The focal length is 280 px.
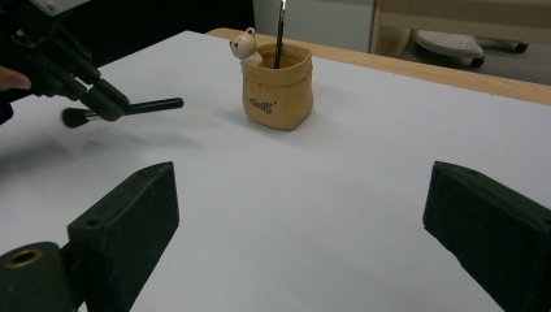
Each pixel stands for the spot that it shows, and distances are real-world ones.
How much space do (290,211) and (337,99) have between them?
0.19 metres

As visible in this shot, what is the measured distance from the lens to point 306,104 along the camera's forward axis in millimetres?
321

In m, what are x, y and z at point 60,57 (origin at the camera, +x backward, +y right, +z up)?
(-0.288, -0.220, 0.101)

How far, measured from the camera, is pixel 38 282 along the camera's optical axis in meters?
0.05

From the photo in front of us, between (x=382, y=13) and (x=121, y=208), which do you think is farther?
(x=382, y=13)

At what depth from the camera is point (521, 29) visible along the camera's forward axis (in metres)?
1.10

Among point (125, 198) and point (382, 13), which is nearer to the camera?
point (125, 198)

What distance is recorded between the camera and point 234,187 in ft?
0.89

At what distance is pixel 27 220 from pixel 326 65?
0.42m

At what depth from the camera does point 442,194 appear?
0.09 m

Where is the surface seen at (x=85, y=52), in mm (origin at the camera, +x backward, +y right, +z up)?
(-306, -207, 113)

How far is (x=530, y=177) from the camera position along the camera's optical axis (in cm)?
24.5

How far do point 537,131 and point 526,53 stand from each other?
6.169ft

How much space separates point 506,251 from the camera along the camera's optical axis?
68 millimetres

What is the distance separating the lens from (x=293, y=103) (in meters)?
0.31

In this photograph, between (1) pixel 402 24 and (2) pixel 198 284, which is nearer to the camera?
(2) pixel 198 284

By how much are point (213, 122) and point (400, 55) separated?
5.866ft

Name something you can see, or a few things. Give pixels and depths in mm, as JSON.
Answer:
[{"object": "small bear", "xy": [244, 44], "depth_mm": 286}]
